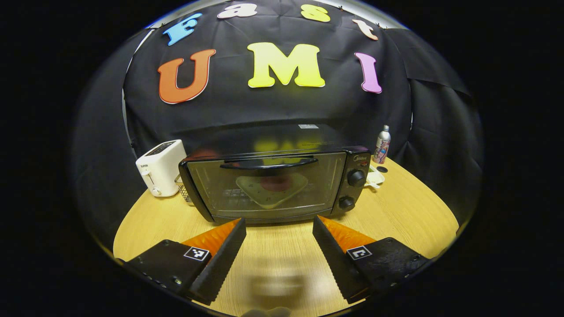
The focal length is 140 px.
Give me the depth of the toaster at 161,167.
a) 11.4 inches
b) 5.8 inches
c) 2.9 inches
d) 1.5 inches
a) 11.4 inches

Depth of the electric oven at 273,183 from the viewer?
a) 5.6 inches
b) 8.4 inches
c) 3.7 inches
b) 8.4 inches

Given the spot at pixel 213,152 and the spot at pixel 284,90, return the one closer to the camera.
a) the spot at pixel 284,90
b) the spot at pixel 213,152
b) the spot at pixel 213,152

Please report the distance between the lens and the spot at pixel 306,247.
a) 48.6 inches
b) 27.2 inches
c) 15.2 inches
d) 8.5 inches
d) 8.5 inches

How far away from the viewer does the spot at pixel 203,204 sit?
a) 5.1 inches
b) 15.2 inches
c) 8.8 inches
c) 8.8 inches

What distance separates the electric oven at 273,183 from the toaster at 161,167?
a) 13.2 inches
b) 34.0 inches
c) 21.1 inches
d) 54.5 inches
a) 13.2 inches

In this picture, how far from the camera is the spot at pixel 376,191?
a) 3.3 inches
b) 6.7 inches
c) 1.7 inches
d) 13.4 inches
d) 13.4 inches

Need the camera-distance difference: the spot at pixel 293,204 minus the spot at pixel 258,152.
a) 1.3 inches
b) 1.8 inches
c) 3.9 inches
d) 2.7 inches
b) 1.8 inches

